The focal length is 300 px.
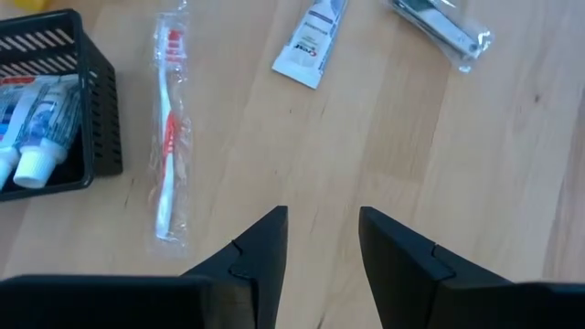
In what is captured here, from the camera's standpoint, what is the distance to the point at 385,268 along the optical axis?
0.269 feet

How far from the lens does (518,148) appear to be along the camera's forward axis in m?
0.210

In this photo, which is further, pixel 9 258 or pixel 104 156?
pixel 9 258

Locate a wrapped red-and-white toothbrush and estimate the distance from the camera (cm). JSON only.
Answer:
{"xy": [169, 137], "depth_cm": 22.1}

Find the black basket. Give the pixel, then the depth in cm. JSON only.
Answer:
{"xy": [55, 100], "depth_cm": 20.0}

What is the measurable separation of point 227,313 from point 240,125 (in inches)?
7.52

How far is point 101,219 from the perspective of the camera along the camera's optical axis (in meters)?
0.222

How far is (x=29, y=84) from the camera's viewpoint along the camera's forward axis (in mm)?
217

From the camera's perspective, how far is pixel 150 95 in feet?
0.754

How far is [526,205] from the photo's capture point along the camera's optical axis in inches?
8.12

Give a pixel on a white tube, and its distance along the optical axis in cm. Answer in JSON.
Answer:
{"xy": [311, 41], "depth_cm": 21.8}

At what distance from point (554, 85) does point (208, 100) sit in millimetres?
256

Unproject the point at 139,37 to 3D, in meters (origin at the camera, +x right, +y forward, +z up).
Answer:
(-0.125, 0.235, 0.105)

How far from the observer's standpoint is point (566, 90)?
21.3cm

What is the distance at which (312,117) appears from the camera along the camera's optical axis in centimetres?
22.1

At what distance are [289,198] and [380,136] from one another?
81mm

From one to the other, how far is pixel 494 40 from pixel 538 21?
0.035 metres

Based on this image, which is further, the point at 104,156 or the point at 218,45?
the point at 218,45

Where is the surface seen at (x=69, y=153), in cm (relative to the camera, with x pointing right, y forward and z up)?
(-16.5, 21.4, 1.0)
